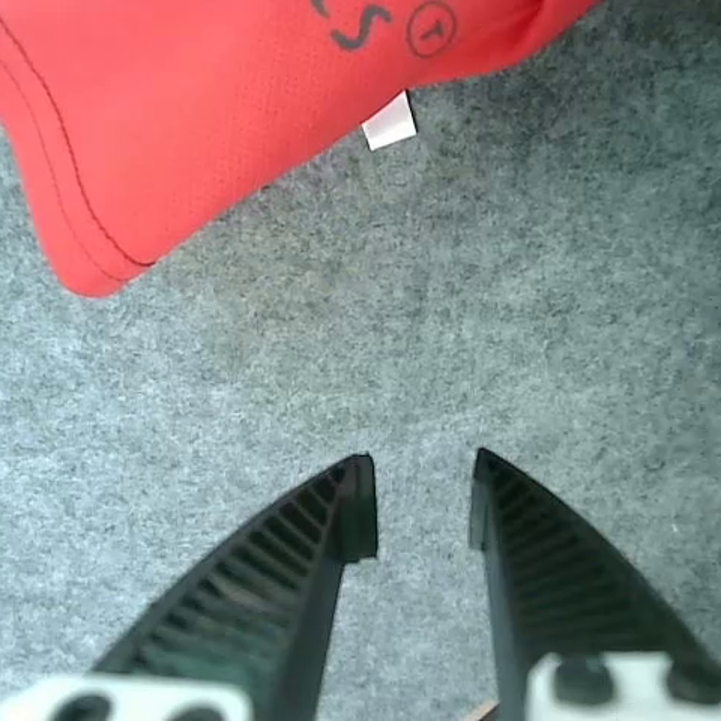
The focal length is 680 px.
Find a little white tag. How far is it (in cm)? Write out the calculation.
Location: (388, 123)
Edge pixels: (362, 131), (413, 112)
Size in the image = √((413 − 362)² + (131 − 112)²) = 54 px
Actual size ≈ 1.5 cm
Depth = focal length × actual size / size in the image = 680 × 1.5 / 54 = 18.9 cm
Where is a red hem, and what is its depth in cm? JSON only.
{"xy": [60, 165], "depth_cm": 15.2}
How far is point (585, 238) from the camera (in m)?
0.20
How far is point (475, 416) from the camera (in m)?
0.22
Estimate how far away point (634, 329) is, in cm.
21.2
